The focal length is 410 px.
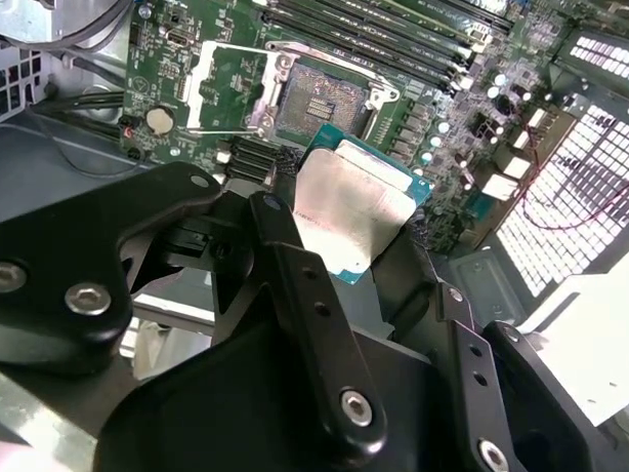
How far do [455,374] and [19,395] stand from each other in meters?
0.075

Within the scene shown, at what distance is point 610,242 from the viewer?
8.71 inches

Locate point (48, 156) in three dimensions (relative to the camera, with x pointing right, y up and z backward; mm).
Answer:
(-198, 59, -299)

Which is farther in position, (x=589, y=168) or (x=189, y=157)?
(x=189, y=157)

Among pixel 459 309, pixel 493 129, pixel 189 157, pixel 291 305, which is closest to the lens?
pixel 291 305

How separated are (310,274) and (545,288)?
0.749 ft

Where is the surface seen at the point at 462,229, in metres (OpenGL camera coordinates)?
(0.125, 0.006, -0.343)

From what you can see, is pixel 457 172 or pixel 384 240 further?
pixel 457 172

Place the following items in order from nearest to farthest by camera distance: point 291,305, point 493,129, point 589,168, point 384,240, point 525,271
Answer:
point 291,305 → point 384,240 → point 589,168 → point 525,271 → point 493,129

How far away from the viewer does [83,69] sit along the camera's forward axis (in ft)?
1.016

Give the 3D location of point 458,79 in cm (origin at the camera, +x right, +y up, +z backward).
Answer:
(9.9, 10.8, -28.0)

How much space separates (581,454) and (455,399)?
0.030 metres

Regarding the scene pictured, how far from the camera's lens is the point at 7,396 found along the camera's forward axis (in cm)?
5.8

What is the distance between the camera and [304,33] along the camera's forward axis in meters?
0.276

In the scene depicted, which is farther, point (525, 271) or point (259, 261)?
point (525, 271)

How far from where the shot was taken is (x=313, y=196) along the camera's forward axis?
0.464 feet

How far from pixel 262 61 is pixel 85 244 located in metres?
0.253

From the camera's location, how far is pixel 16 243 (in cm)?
6.4

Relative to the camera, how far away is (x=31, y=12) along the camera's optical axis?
0.658ft

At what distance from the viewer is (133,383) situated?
6.4cm

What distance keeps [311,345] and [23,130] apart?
0.348 meters

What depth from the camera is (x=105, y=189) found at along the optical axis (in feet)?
0.278

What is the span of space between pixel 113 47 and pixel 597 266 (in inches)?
13.80
